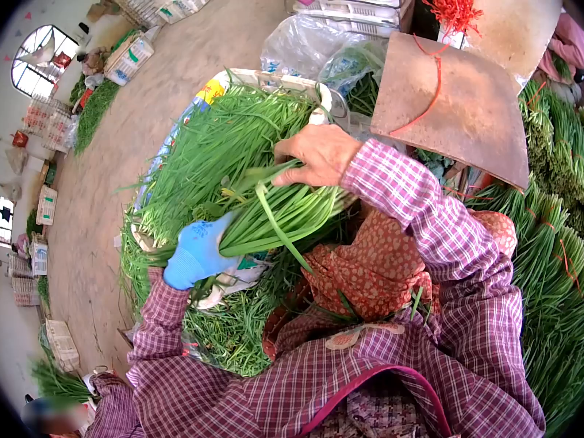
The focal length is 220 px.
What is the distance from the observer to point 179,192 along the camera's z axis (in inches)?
24.77

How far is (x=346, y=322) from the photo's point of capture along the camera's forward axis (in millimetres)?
381

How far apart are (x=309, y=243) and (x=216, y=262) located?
1.477 feet

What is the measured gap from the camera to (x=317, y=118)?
0.495 m

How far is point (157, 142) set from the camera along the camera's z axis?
3.962 feet

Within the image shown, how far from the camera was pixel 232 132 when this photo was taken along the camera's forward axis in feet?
1.945

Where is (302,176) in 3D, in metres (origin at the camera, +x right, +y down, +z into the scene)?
(0.012, -0.050, 0.259)

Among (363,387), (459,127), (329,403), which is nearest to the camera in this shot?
(329,403)

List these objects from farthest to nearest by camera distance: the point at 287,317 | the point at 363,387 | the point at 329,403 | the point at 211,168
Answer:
the point at 211,168
the point at 287,317
the point at 363,387
the point at 329,403

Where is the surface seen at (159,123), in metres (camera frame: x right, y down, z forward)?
(-0.893, -0.635, 1.212)

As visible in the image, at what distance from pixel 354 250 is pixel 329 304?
121 mm

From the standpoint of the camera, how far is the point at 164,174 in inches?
26.12

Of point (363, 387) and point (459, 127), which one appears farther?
point (459, 127)

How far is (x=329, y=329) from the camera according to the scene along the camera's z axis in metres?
0.387

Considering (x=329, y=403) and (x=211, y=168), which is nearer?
(x=329, y=403)

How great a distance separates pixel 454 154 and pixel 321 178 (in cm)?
34.3

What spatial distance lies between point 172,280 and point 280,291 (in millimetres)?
489

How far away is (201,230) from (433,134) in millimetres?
480

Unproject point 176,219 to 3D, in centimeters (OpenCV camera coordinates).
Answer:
(-35.1, 0.4, 61.4)

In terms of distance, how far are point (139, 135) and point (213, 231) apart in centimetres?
156.1

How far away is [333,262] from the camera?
45.5 centimetres

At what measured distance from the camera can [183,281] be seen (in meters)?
0.273
